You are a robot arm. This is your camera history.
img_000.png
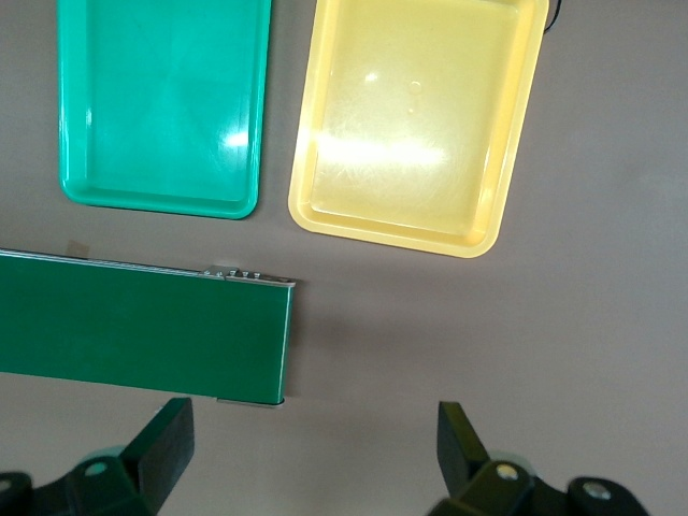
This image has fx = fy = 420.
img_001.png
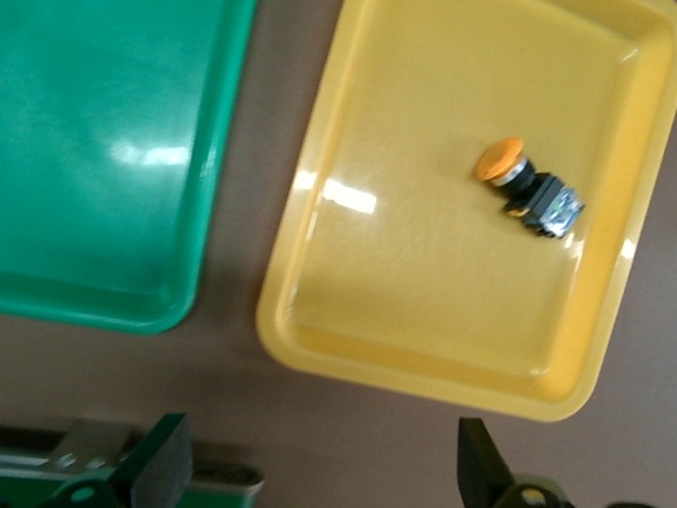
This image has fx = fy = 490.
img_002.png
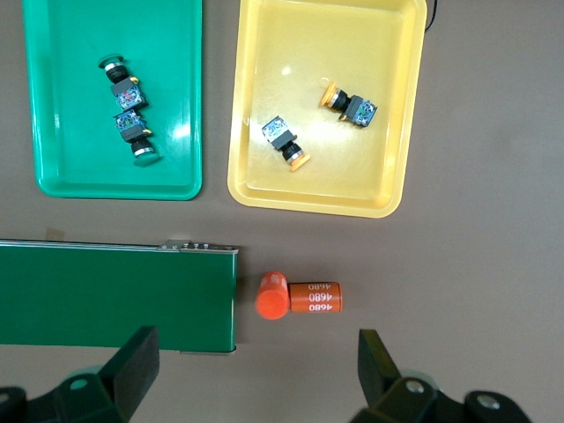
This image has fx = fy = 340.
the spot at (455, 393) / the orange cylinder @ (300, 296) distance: 34 cm
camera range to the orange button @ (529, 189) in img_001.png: 35 cm
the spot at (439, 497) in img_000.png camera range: 61 cm
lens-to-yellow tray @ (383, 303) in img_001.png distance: 36 cm
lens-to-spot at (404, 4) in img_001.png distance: 34 cm
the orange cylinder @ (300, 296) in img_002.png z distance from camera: 52 cm
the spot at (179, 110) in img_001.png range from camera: 32 cm
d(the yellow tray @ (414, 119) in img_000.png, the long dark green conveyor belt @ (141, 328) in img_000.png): 42 cm
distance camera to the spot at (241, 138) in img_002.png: 51 cm
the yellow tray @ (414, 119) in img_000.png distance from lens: 52 cm
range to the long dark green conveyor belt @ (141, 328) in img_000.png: 50 cm
